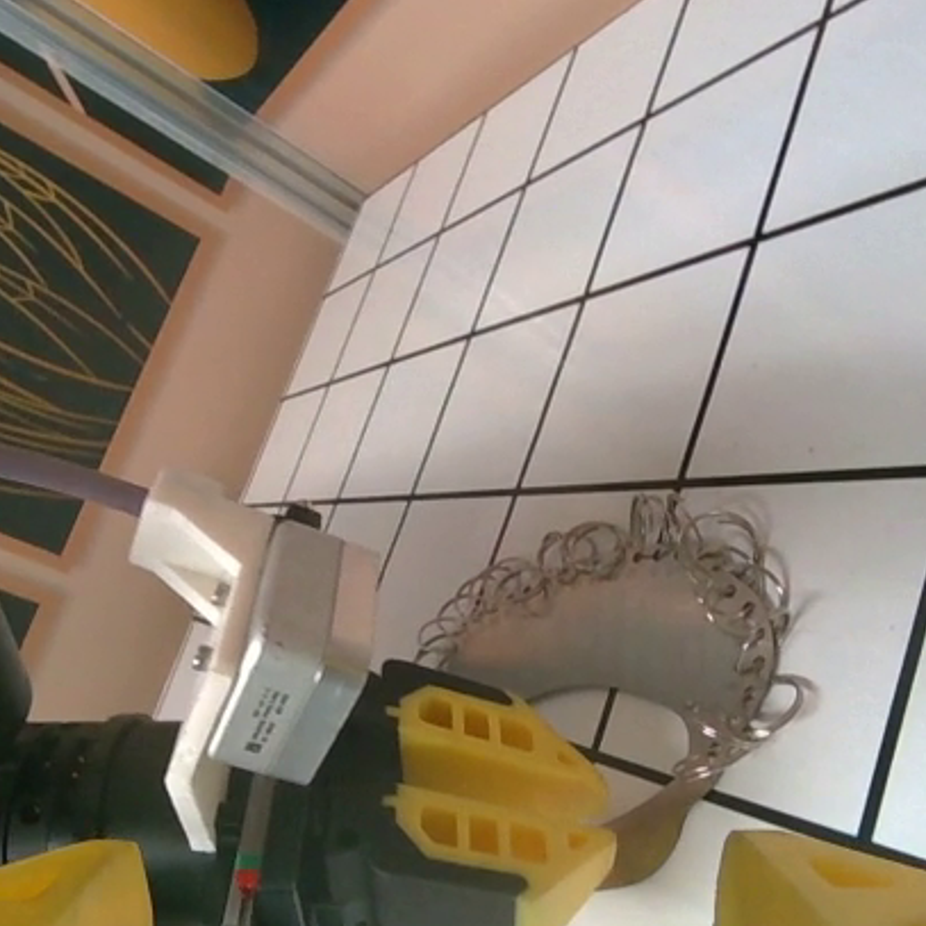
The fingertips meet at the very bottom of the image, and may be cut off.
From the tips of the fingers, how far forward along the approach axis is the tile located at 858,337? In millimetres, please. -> 210 millimetres
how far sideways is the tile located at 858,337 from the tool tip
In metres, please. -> 0.136 metres right
